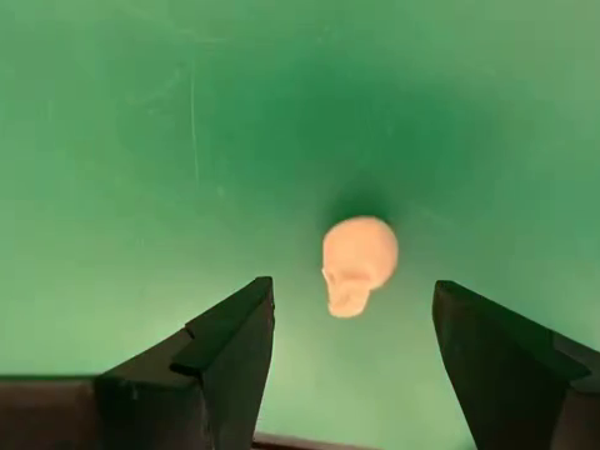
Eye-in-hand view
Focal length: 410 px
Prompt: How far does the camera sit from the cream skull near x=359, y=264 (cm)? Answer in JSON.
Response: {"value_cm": 11.5}

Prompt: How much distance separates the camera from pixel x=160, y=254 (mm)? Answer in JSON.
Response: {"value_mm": 136}

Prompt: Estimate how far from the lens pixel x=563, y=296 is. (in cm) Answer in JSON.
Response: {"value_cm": 13.5}

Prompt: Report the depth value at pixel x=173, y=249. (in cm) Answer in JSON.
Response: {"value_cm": 13.5}

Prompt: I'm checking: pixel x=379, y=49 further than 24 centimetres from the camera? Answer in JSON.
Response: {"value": false}

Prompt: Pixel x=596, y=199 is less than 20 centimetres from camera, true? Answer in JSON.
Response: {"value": true}

